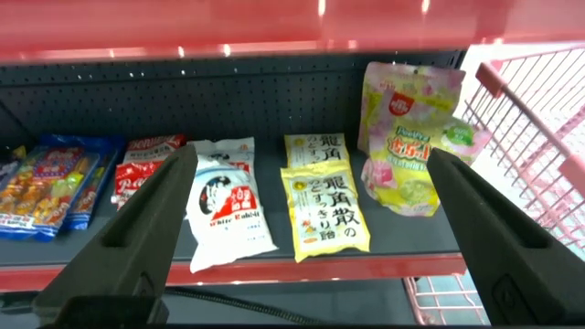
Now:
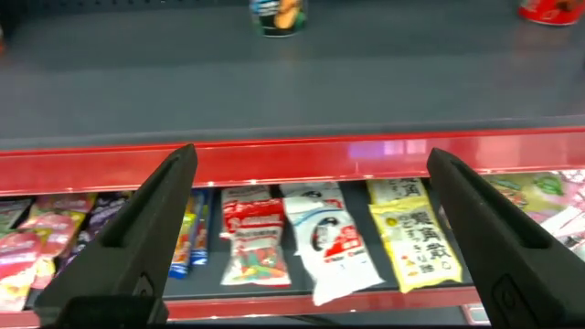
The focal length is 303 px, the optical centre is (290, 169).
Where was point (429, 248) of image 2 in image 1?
[335, 213]
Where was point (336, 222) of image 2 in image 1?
[228, 182]
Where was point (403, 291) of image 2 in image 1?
[297, 259]
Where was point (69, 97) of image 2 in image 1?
out of view
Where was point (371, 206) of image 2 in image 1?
[283, 171]
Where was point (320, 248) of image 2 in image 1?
[209, 210]
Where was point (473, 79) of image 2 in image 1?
out of view
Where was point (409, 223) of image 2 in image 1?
[318, 187]
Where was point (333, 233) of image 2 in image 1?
[223, 194]
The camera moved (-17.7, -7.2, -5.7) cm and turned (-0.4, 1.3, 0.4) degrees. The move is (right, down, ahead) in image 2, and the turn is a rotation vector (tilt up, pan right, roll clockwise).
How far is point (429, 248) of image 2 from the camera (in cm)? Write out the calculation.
In image 1: (335, 213)
Lens distortion: small
With the camera's turn undone = (335, 213) rotated by (0.4, -1.3, -0.4) degrees = (328, 210)
Shift in x = 328 - 429 = -101 px
Pixels from centre = 328 - 290 = 38 px
Depth = (focal length × move right - pixels from centre × move ahead) / shift = (303 × (-17.7) - 38 × (-5.7)) / (-101) = (-5363.1 - (-216.6)) / (-101) = -5146.5 / (-101) = 51.0 cm
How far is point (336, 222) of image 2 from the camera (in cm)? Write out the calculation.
In image 1: (228, 182)
Lens distortion: small
With the camera's turn undone = (228, 182) rotated by (0.4, -1.3, -0.4) degrees = (221, 180)
Shift in x = 221 - 336 = -115 px
Pixels from centre = 221 - 290 = -69 px
Depth = (focal length × move right - pixels from centre × move ahead) / shift = (303 × (-17.7) - (-69) × (-5.7)) / (-115) = (-5363.1 - 393.3) / (-115) = -5756.4 / (-115) = 50.1 cm
